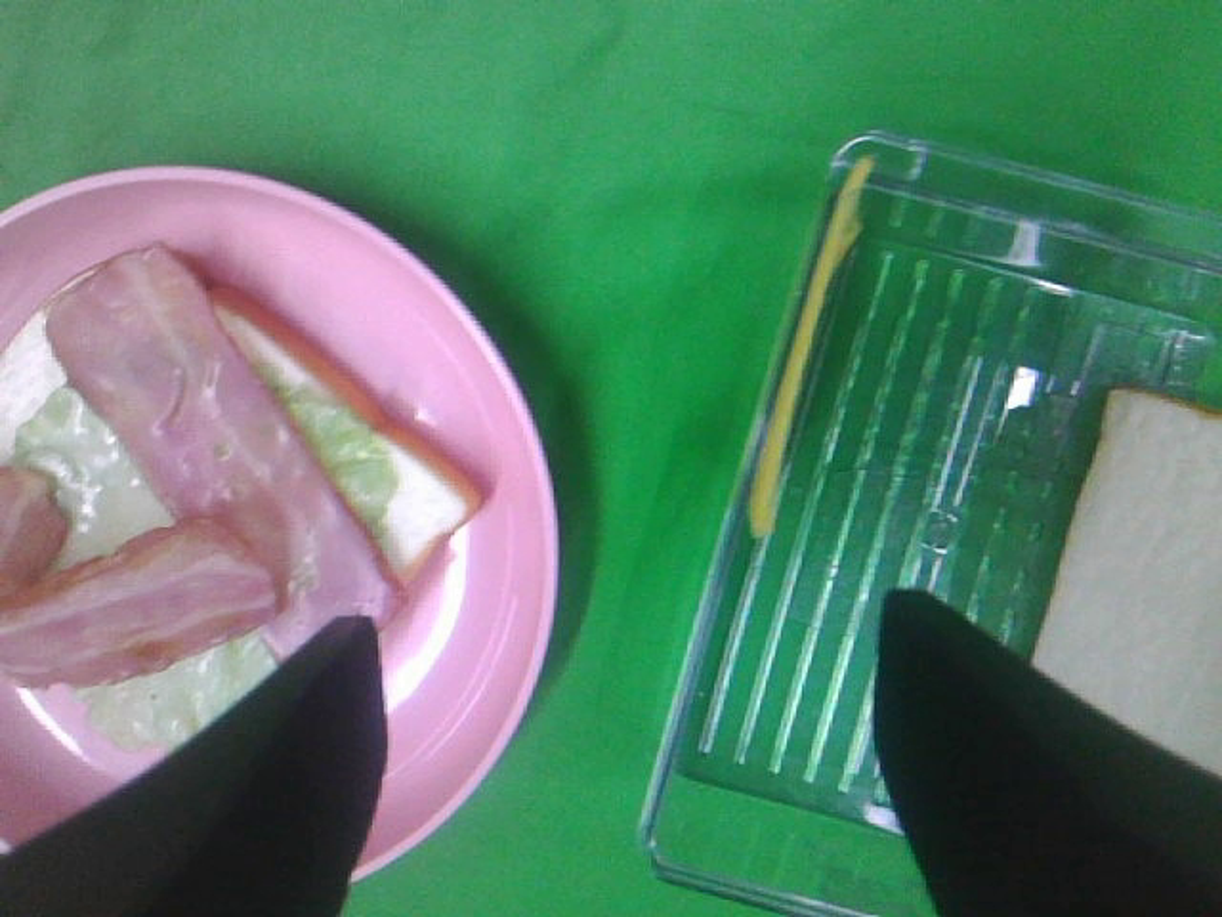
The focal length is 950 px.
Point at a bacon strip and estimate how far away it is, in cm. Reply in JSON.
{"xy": [184, 587], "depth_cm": 26.7}
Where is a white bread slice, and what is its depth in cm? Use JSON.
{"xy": [1131, 639], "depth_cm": 27.1}
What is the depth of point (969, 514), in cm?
29.6
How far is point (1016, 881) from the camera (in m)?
0.084
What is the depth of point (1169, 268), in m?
0.287
